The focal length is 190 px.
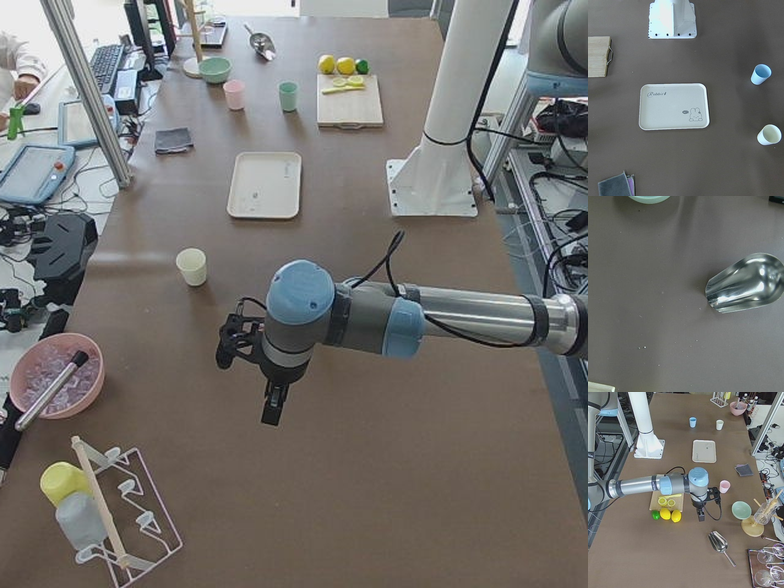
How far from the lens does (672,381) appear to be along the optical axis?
14.70 inches

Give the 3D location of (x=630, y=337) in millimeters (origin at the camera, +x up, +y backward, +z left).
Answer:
(-86, -374, 109)

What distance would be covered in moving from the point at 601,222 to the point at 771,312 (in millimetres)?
389

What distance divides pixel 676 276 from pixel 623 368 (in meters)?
0.206

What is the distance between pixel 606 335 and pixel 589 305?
0.068 m

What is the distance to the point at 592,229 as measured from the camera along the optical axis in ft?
1.259

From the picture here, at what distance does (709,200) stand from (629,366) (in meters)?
0.372

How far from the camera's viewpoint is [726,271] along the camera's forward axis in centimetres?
37.0

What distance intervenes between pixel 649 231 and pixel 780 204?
0.281m

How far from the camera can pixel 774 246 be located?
1.325 feet

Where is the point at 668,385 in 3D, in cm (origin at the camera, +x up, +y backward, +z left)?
(-17.6, -37.3, 3.4)

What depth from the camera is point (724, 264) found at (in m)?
0.395

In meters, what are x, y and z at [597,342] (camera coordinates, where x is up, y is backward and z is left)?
(-0.095, -0.370, 0.173)

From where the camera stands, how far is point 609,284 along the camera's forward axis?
37.8cm

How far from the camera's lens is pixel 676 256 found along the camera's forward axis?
39.0 centimetres

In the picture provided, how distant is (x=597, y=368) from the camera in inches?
14.43

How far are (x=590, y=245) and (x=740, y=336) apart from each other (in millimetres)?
352

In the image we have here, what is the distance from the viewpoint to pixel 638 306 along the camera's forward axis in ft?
1.243
